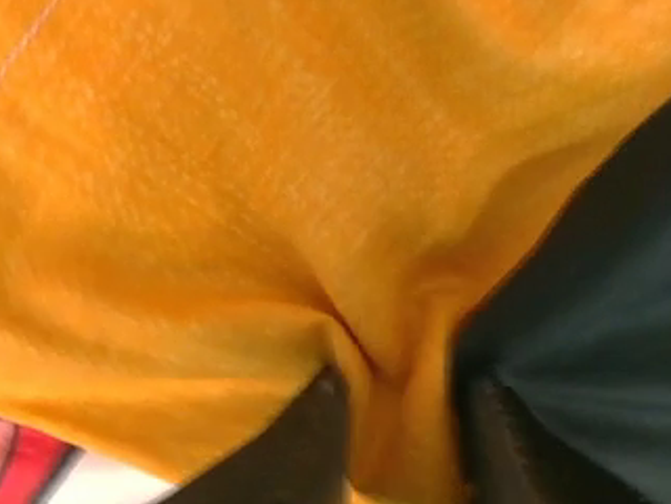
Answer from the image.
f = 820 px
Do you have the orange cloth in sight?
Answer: yes
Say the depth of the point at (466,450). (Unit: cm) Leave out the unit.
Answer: 13.2
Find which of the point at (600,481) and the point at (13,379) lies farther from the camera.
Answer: point at (13,379)
